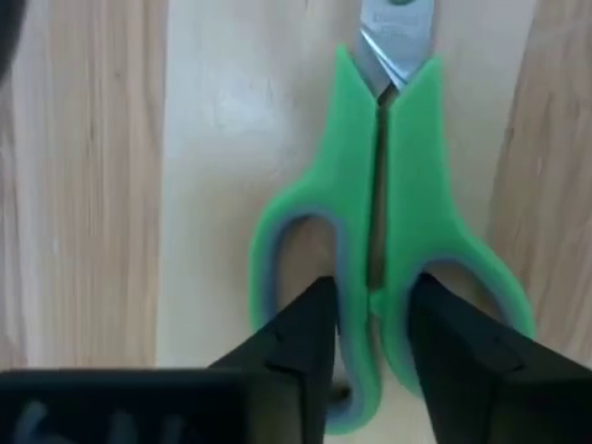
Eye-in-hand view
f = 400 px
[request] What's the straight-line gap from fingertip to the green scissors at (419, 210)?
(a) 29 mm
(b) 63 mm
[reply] a
